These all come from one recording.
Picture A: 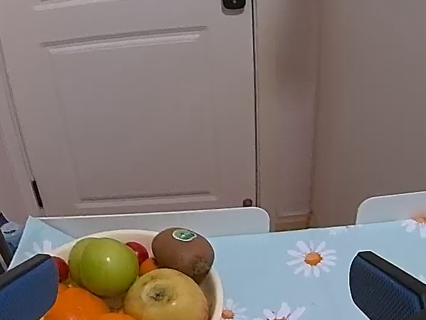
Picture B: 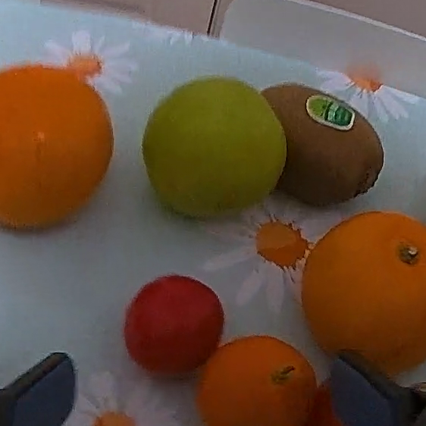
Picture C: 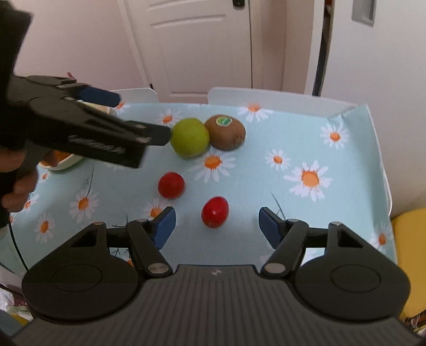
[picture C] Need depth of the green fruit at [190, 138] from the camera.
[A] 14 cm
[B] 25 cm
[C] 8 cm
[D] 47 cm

[B] 25 cm

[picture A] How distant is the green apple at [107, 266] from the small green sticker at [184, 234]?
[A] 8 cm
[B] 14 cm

[A] 8 cm

